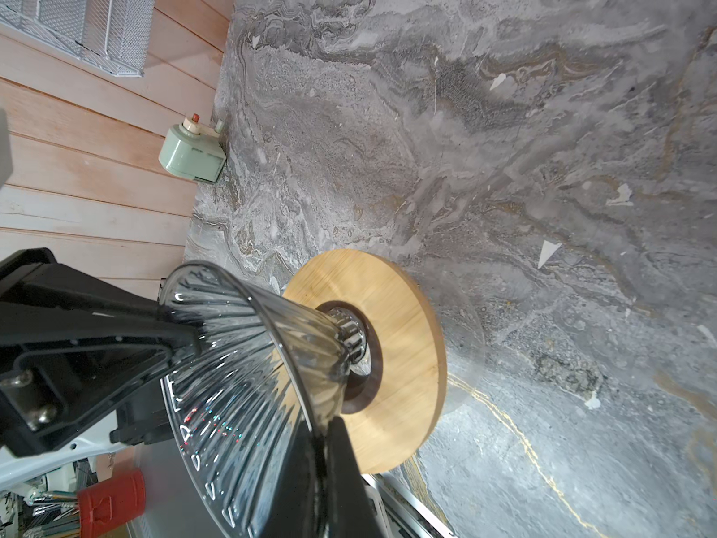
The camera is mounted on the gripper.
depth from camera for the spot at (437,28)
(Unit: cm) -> 28.4
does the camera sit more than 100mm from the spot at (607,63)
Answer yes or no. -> yes
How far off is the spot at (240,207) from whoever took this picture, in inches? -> 17.9
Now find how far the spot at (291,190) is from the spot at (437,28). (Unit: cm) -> 22.2
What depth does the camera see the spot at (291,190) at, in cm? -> 38.8
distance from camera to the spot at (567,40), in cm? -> 23.0
